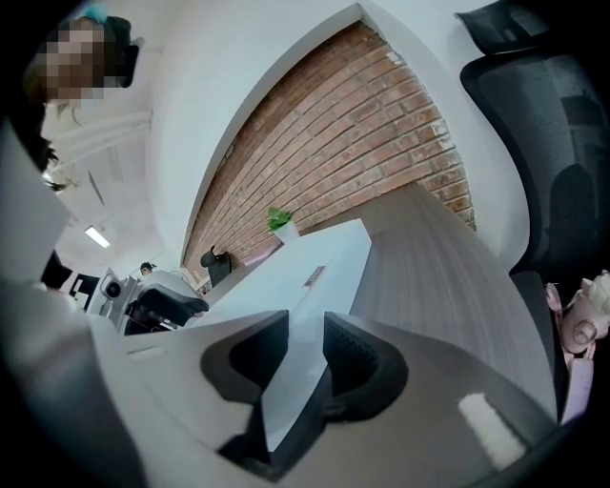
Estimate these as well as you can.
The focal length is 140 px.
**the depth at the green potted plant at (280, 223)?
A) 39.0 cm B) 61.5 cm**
B

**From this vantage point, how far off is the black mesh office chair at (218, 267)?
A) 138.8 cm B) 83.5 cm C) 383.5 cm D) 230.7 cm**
A

